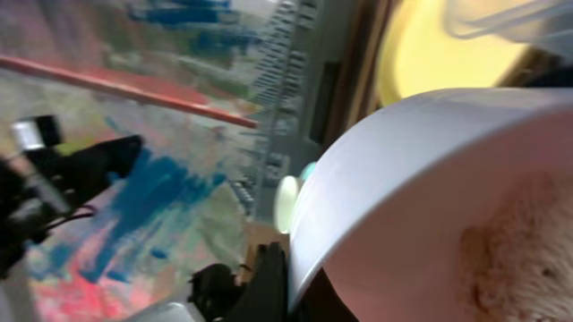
Q1. Depth of the surface at (432, 301) from the viewer in centimetres? Reply in plain English.
A1. Around 12.4 centimeters.

Q2. Depth of the surface at (66, 304) from the viewer in centimetres? Reply in plain English.
A2. Around 98.0 centimeters.

Q3. Depth of the surface at (393, 159) from the viewer in centimetres? Reply in plain English.
A3. Around 7.0 centimeters.

